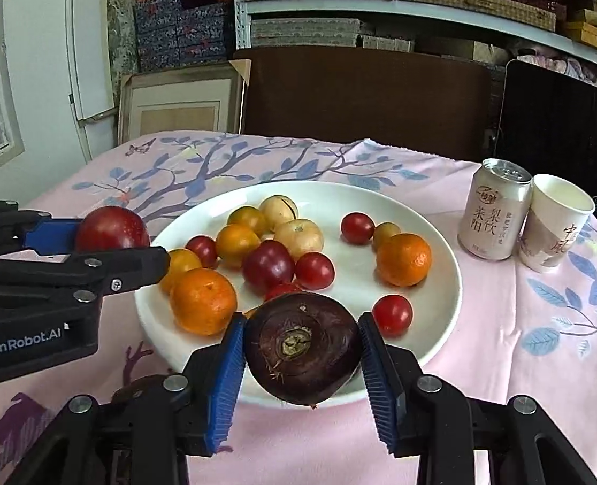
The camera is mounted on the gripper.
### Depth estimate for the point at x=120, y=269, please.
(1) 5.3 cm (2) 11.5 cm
(2) 11.5 cm

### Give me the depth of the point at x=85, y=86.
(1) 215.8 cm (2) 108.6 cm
(2) 108.6 cm

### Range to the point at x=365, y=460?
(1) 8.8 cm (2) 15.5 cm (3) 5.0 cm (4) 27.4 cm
(2) 15.5 cm

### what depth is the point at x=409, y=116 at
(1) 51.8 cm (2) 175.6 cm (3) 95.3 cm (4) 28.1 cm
(3) 95.3 cm

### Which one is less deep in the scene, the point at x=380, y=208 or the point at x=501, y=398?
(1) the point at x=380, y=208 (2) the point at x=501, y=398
(2) the point at x=501, y=398

